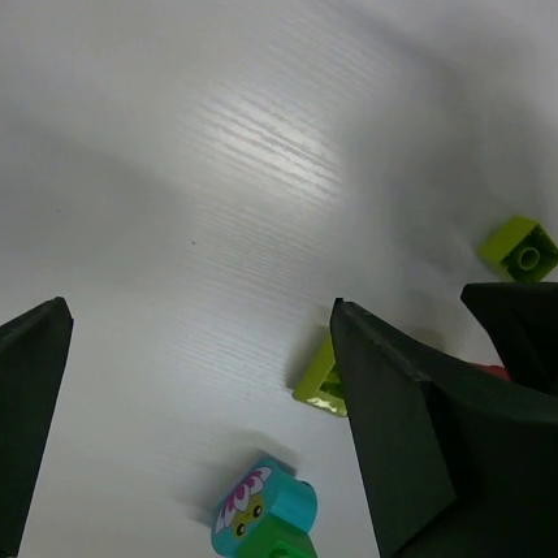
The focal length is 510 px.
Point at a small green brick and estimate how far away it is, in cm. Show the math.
Location: (522, 252)
Opposite edges: (498, 228), (545, 276)
Size in pixels = sqrt((545 - 498)^2 + (276 - 228)^2) = 67 px
Actual size ≈ 3.8 cm
Distance from the camera = focal length * actual size / size in pixels = 510 * 3.8 / 67 = 28.9 cm
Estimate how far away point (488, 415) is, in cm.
6.4
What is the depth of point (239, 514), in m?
0.300
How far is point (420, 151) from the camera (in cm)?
27.7
